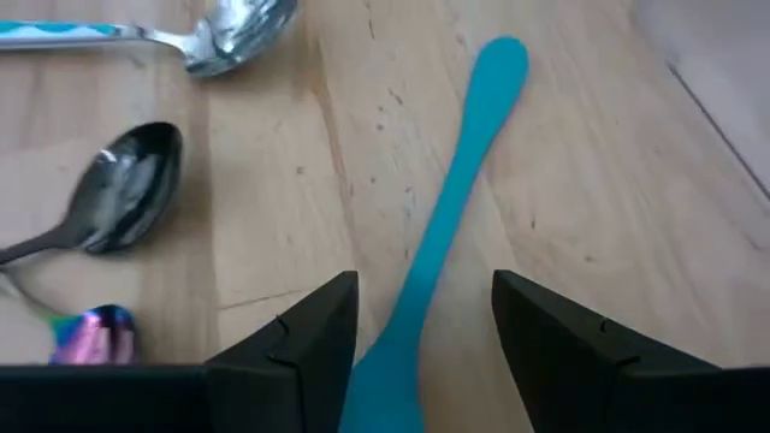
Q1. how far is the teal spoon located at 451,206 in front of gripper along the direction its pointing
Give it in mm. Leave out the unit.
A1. 24

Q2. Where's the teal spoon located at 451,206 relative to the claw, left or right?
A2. right

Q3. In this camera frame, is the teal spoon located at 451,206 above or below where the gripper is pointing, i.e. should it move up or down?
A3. up

